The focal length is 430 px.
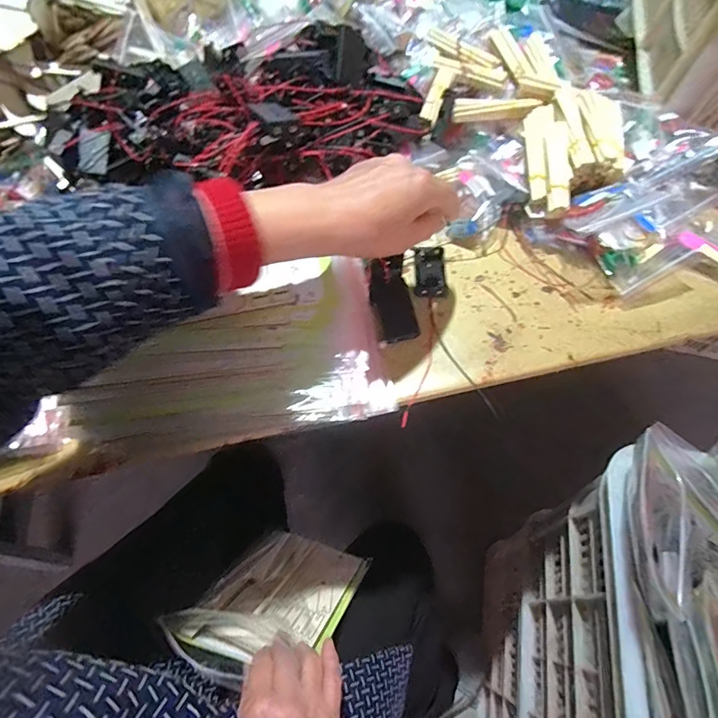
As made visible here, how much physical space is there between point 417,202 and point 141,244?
18.6 centimetres

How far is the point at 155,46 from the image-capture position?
0.641m

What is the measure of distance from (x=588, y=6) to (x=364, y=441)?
36.20 inches

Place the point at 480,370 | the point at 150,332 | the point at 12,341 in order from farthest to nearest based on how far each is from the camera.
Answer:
1. the point at 480,370
2. the point at 150,332
3. the point at 12,341

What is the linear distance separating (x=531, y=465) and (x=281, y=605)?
74.3 cm

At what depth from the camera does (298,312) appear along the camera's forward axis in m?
0.348

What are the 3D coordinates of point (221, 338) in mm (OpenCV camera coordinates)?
(-107, -16, 336)

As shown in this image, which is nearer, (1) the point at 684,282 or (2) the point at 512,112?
(1) the point at 684,282

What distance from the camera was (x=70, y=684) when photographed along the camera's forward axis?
19.8cm

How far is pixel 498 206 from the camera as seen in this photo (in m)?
0.460

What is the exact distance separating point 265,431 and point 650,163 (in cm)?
46.1

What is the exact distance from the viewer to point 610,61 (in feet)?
1.998

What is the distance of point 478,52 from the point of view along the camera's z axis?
0.522m

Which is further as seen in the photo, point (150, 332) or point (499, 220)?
point (499, 220)

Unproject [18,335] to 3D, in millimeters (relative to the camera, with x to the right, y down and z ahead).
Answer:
(-175, -12, 222)

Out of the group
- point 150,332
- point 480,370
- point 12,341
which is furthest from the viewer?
point 480,370

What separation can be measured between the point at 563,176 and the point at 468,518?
0.788 meters

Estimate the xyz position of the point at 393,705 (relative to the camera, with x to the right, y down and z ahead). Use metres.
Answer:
(0.037, 0.369, 0.461)

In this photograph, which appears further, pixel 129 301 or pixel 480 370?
pixel 480 370

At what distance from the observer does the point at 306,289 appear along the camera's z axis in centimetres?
35.7

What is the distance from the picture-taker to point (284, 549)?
1.792 feet

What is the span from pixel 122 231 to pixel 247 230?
0.220 ft

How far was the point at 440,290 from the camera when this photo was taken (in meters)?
0.435
